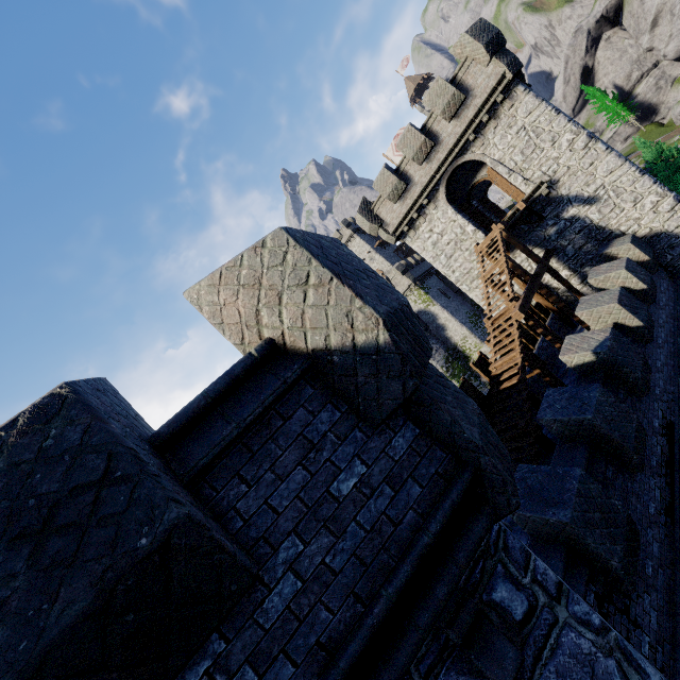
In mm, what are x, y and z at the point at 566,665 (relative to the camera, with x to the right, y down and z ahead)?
(1992, 2860, 2986)

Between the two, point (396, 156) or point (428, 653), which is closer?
point (428, 653)

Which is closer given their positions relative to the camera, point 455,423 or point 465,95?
point 455,423

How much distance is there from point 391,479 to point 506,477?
1.04 meters

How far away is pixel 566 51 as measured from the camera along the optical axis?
208 ft

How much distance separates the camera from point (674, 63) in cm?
5566

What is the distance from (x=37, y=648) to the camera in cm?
173

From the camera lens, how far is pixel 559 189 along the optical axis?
17.9 m

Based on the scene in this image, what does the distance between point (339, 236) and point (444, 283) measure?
22.2 m

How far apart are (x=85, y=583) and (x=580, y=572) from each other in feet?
26.7

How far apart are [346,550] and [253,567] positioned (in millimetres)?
725

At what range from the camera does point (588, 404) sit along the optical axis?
862 centimetres

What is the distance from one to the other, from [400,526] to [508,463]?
4.53 feet

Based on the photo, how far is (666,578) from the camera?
23.3ft

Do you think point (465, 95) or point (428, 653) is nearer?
point (428, 653)

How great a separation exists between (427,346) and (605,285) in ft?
49.2

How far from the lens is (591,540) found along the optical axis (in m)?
6.35

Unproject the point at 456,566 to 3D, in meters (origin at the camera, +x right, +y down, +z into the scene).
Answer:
(0.94, 1.84, 2.75)

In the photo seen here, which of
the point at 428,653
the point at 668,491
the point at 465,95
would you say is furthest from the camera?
the point at 465,95

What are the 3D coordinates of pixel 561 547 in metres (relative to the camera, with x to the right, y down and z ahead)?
(4.39, 4.11, 6.73)

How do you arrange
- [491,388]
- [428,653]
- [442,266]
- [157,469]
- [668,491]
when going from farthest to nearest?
[442,266], [491,388], [668,491], [428,653], [157,469]

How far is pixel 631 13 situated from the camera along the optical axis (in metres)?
56.0

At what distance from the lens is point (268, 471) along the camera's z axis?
2.71m
